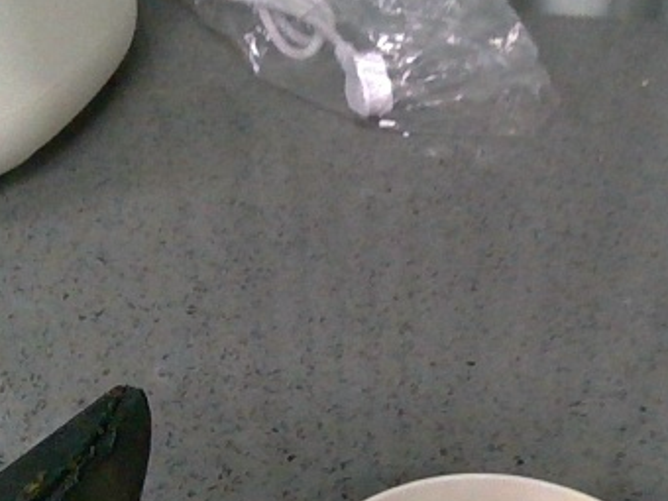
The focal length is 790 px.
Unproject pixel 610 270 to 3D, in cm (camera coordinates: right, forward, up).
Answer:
(11.5, 31.9, -0.8)

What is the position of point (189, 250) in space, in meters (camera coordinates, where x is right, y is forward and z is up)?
(-0.061, 0.336, 0.000)

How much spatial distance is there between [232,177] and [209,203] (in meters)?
0.021

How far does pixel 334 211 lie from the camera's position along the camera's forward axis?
354mm

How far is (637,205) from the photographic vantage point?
0.352 meters

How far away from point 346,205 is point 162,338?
10.6 centimetres

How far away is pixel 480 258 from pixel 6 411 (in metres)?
0.188

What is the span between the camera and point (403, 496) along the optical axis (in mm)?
191

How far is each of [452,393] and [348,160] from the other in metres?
0.150

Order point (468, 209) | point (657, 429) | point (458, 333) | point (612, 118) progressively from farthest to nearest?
point (612, 118) > point (468, 209) > point (458, 333) > point (657, 429)

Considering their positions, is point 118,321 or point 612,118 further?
point 612,118

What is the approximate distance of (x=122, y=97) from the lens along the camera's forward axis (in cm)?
43.4

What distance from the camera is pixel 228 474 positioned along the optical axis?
0.253 m

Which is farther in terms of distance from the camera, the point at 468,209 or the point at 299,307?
the point at 468,209

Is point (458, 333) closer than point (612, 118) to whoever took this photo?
Yes

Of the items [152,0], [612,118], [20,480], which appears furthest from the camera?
[152,0]

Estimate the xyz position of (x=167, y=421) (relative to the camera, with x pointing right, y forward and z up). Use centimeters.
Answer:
(-5.6, 26.9, -5.8)

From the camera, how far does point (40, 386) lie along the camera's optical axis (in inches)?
11.18

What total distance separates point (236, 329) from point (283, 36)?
0.207 m

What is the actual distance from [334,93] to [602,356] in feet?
0.685

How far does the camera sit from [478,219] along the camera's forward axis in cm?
34.8

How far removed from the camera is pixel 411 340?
0.294 m

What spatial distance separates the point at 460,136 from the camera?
1.307 feet
